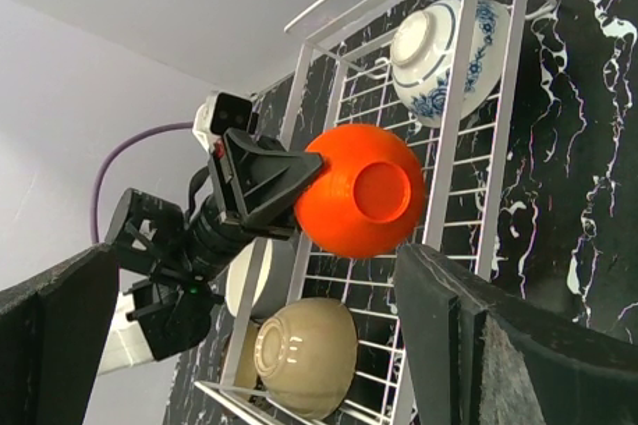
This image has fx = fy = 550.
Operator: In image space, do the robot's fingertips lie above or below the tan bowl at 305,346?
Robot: Above
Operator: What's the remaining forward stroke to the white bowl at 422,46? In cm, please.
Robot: 28.2 cm
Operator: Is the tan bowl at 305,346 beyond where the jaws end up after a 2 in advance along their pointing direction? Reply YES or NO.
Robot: YES
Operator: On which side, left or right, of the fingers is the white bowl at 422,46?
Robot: Right
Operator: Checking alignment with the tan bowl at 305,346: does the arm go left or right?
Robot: Right
